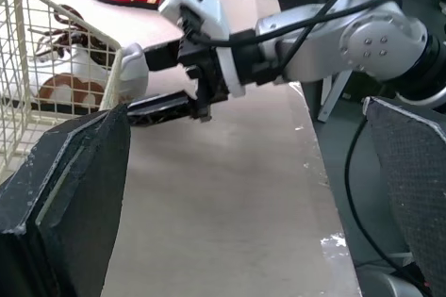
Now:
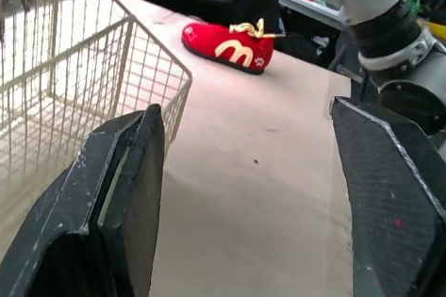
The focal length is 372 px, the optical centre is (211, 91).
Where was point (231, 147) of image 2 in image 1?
hidden
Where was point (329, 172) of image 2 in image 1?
[285, 107]
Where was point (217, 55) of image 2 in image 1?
out of view
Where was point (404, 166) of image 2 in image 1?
on the gripper
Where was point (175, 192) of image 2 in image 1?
[134, 184]
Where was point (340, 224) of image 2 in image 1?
[312, 163]
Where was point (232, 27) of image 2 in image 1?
out of view
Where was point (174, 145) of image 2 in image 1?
hidden
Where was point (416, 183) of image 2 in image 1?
on the gripper
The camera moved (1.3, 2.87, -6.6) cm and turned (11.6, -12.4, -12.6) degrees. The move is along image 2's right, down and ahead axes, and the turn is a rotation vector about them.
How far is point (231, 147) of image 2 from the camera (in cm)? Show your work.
Match in image 1: hidden, so can't triangulate
Estimated depth: about 43.1 cm
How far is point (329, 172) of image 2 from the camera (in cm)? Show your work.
Match in image 1: (285, 107)
Lens distortion: small
With the camera's turn undone = (285, 107) rotated by (-11.6, 12.4, 12.6) degrees = (363, 215)
Disparity in y = 215 - 172 = 43 px
Pixels from centre = 215 - 91 = 124 px
Depth = (focal length * move down - pixels from centre * move ahead) / disparity = (372 * 2.87 - 124 * (-6.6)) / 43 = (1067.64 - (-818.4)) / 43 = 1886.04 / 43 = 43.9 cm
